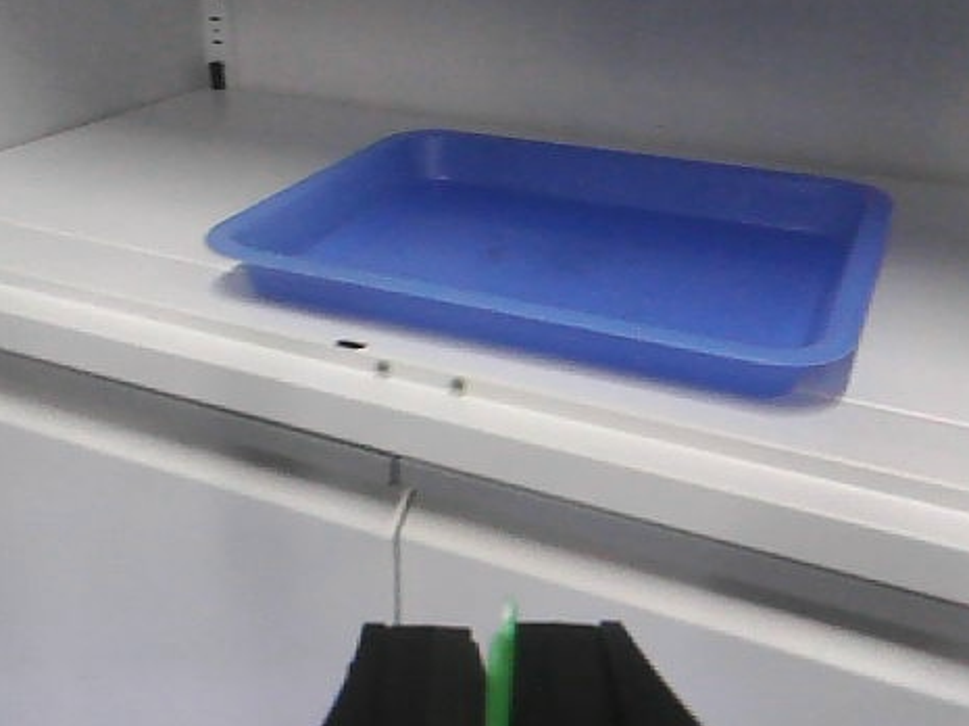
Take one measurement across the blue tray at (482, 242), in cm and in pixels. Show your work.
Physical size ~ 32.9 cm
Endpoints: (248, 209), (869, 298)
Apparent size = sqrt((869 - 248)**2 + (298 - 209)**2) = 627 px
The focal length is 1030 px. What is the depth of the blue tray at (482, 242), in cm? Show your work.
Distance from the camera = focal length * physical size / apparent size = 1030 * 32.9 / 627 = 54.0 cm
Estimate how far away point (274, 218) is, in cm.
57.4
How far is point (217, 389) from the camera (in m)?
0.493
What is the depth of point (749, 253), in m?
0.599
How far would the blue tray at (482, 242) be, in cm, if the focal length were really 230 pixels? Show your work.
Distance from the camera = focal length * physical size / apparent size = 230 * 32.9 / 627 = 12.1 cm
